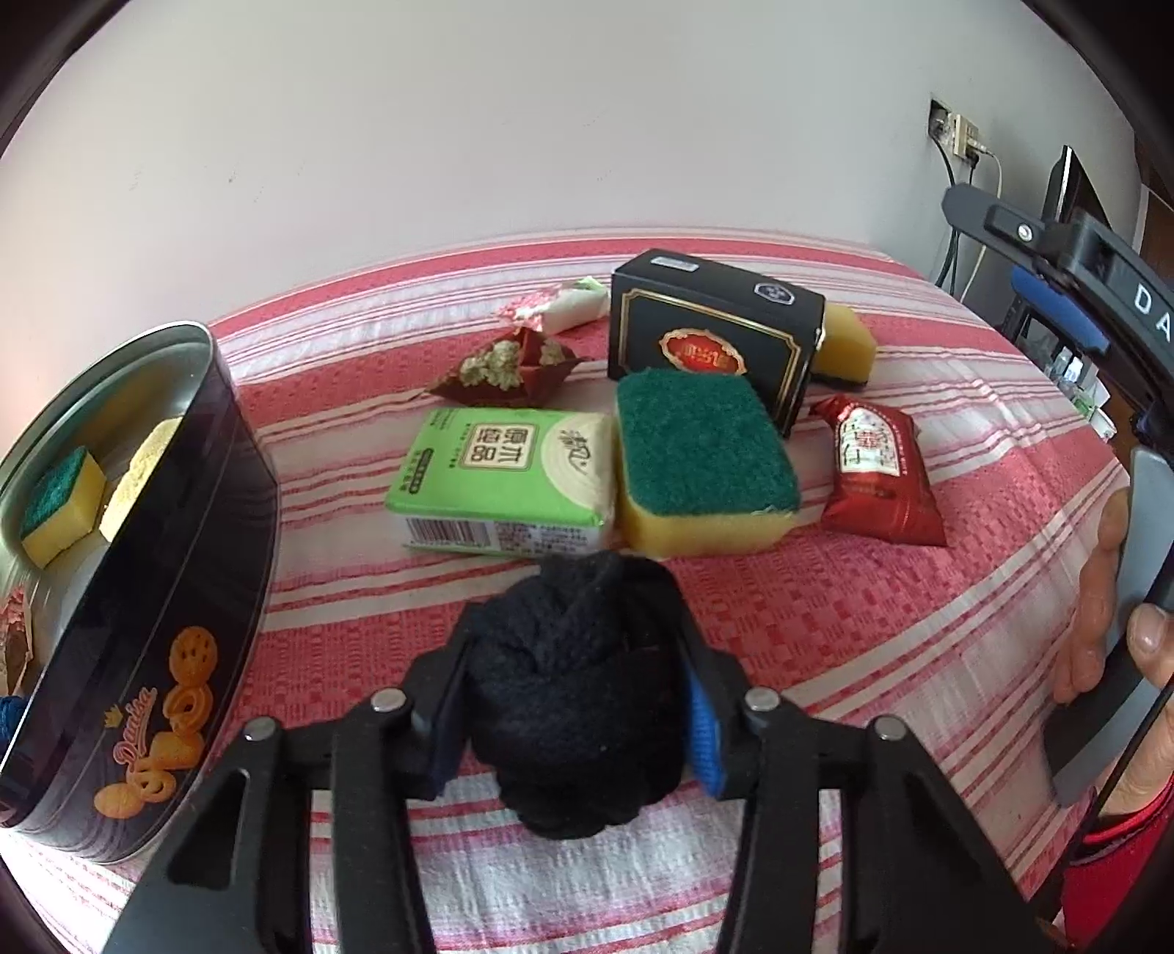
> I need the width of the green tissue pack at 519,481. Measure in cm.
6.5 centimetres, roughly.
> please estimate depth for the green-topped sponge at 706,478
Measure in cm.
12.3 centimetres or so.
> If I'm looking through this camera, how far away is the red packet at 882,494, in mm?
Somewhere near 130 millimetres.
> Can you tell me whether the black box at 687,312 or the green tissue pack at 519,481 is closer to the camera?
Going with the green tissue pack.
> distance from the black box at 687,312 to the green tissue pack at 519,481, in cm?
Just about 9.6 centimetres.
